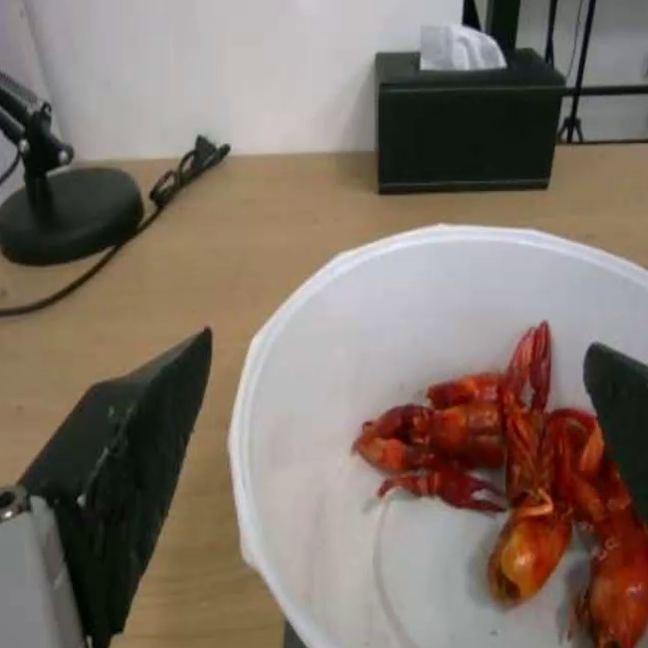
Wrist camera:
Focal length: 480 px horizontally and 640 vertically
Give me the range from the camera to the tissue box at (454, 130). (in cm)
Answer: about 53.7 centimeters
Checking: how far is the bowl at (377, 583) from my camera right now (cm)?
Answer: about 25.3 centimeters
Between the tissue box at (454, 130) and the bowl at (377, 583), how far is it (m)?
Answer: about 0.411 meters
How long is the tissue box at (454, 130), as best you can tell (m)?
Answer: about 0.202 meters
